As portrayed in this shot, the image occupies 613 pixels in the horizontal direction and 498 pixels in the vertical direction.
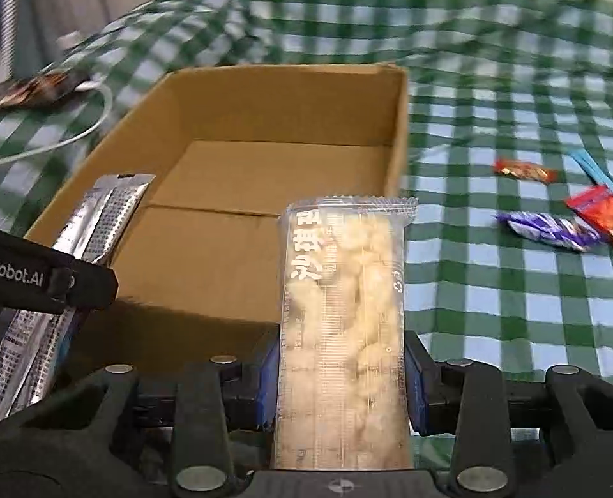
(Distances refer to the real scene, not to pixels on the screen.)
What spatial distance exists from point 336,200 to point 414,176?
40.6 cm

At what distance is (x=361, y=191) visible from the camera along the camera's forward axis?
481mm

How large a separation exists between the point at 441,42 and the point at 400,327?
639mm

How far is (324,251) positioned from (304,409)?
0.165ft

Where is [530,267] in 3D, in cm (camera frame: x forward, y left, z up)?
(41.3, -20.8, -1.9)

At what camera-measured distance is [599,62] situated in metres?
0.599

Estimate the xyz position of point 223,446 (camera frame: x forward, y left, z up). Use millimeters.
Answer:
(68, 13, -30)

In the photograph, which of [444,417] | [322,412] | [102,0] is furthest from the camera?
[102,0]

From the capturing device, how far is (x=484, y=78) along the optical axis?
0.660 meters

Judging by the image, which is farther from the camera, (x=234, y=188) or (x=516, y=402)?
(x=234, y=188)

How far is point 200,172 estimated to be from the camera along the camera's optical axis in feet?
1.772

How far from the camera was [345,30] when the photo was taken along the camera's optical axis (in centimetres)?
72.8

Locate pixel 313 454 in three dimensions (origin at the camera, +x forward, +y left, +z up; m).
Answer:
(0.112, -0.001, -0.051)

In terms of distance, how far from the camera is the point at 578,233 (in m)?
0.417

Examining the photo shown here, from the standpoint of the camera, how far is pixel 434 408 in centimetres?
9.3

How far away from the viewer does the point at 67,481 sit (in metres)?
0.054

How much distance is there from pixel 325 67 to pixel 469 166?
204mm

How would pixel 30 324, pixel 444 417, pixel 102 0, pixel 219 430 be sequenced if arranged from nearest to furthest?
1. pixel 219 430
2. pixel 444 417
3. pixel 30 324
4. pixel 102 0

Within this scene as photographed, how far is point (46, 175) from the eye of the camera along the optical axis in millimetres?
415

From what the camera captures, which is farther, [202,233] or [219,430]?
[202,233]

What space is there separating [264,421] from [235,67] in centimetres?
48.4

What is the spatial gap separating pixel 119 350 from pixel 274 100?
335 millimetres
